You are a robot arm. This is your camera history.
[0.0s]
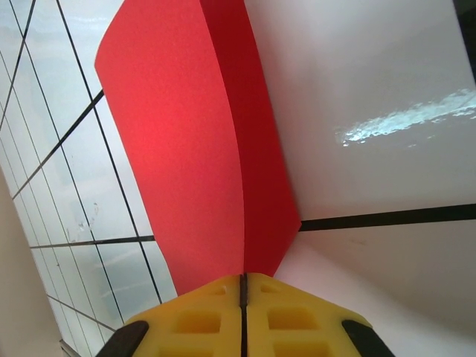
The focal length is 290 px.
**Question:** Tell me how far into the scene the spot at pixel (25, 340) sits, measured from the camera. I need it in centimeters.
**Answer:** 57.7

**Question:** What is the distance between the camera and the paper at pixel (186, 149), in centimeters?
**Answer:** 12.6

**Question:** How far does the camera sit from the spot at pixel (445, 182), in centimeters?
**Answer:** 7.4

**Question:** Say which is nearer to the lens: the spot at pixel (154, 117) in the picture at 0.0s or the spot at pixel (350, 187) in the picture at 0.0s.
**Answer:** spot at pixel (350, 187) in the picture at 0.0s

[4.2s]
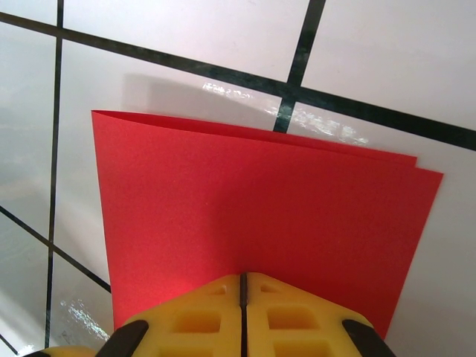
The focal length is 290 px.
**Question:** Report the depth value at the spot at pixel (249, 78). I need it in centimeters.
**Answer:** 8.2

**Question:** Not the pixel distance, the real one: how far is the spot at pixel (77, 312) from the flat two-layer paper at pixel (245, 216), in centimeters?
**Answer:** 11.9

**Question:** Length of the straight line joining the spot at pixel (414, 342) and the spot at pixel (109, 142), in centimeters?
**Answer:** 10.4

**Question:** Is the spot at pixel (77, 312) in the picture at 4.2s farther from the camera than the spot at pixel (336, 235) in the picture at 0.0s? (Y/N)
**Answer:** Y.

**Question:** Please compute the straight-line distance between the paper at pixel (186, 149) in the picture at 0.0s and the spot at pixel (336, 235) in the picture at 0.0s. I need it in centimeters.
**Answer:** 7.0

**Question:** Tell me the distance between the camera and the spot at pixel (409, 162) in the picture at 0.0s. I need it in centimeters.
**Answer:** 7.8

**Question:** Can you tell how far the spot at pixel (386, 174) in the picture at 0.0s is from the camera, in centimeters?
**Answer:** 8.3

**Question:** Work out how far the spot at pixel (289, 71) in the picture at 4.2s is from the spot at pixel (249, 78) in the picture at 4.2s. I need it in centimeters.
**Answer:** 1.1

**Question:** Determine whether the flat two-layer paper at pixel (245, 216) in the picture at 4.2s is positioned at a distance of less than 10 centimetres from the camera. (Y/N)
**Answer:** Y.

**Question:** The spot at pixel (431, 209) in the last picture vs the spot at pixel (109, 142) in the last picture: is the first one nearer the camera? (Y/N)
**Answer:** Y.

